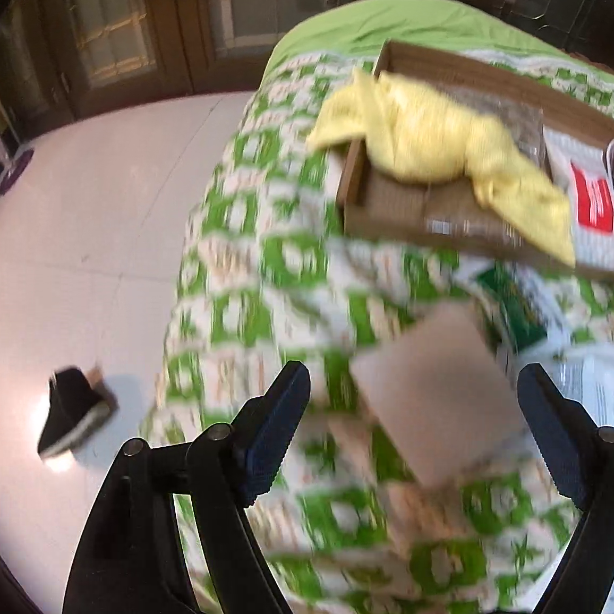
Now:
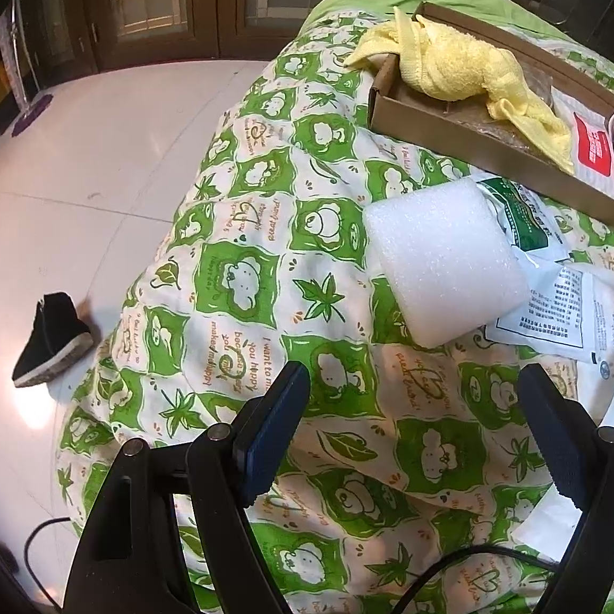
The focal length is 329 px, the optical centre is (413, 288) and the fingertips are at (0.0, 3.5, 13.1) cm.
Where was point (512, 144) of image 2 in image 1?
[505, 240]
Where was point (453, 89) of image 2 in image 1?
[432, 176]
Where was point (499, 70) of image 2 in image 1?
[483, 149]
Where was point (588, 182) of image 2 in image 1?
[590, 254]
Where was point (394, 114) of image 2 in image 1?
[368, 226]
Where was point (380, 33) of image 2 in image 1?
[339, 109]
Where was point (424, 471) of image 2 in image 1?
[434, 578]
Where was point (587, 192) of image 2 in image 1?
[589, 270]
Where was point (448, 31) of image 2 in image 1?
[419, 93]
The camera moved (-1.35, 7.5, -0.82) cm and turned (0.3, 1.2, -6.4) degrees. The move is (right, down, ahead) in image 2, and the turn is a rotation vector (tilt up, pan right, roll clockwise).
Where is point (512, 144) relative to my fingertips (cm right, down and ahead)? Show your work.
In image 1: (505, 240)
Lens distortion: too large to triangulate
Depth: about 20.5 cm
Right of the camera: about 6.9 cm
Down from the camera: about -10.0 cm
From the fingertips = (right, down, depth) - fingertips = (6.9, -10.0, 20.5) - (0.0, 3.5, 13.1) = (6.9, -13.5, 7.4) cm
Is that point where the fingertips would close? no
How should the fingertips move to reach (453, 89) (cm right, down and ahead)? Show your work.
In image 1: (432, 176)
Lens distortion: too large to triangulate
Depth: about 20.1 cm
Right of the camera: about 2.8 cm
Down from the camera: about -14.1 cm
From the fingertips = (right, down, depth) - fingertips = (2.8, -14.1, 20.1) - (0.0, 3.5, 13.1) = (2.8, -17.6, 7.0) cm
Is that point where the fingertips would close? no
